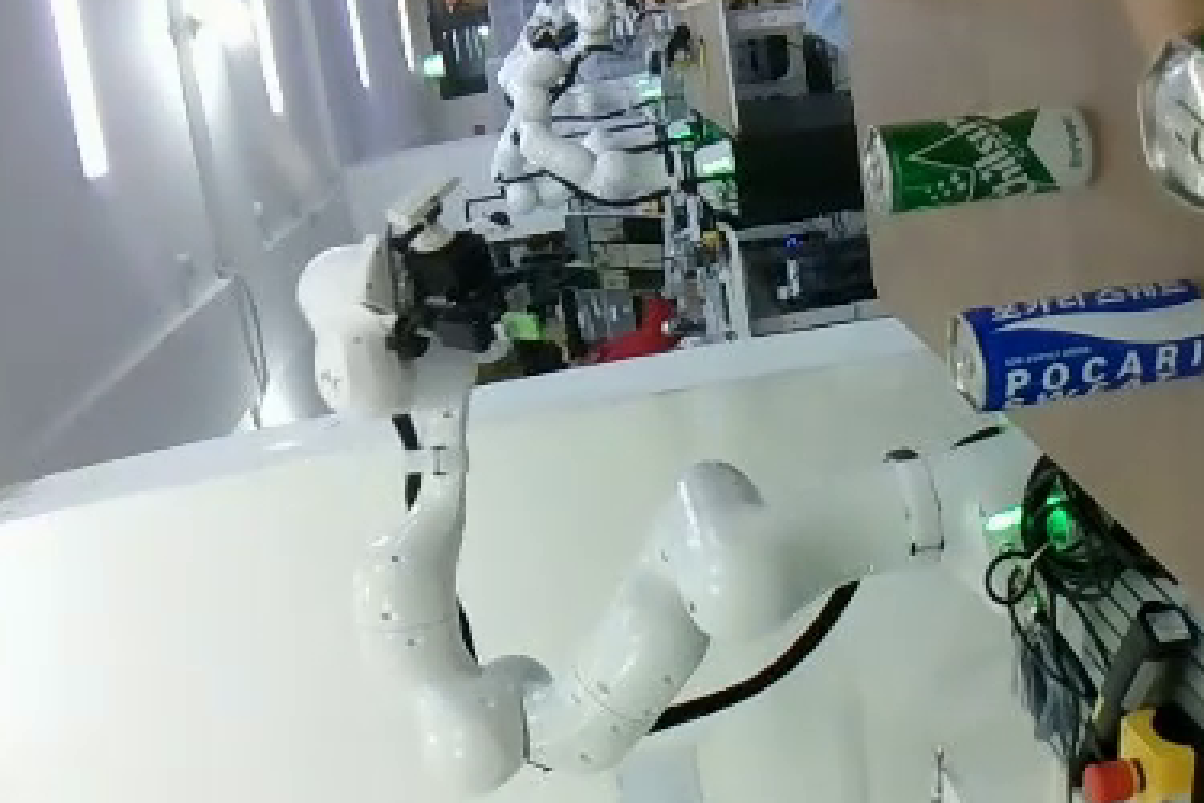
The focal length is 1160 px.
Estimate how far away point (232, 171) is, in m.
3.74
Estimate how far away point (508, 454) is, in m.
2.01
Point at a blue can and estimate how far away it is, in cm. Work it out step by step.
Position in the image: (1122, 335)
Opposite edges: (1074, 297), (1089, 392)
Apparent size = sqrt((1089 - 1074)^2 + (392 - 297)^2) = 96 px
Actual size: about 4.7 cm
Depth = focal length * actual size / apparent size = 1160 * 4.7 / 96 = 56.8 cm
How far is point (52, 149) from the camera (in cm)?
251.3
